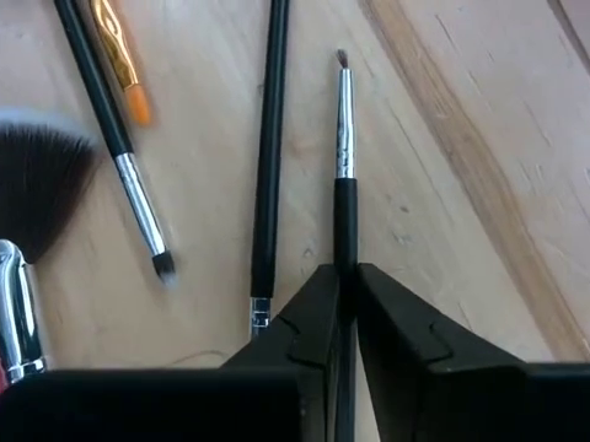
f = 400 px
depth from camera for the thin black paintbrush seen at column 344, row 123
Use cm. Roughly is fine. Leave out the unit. 11
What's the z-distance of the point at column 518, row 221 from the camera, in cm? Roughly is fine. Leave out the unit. 11
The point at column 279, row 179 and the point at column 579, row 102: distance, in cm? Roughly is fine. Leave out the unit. 9
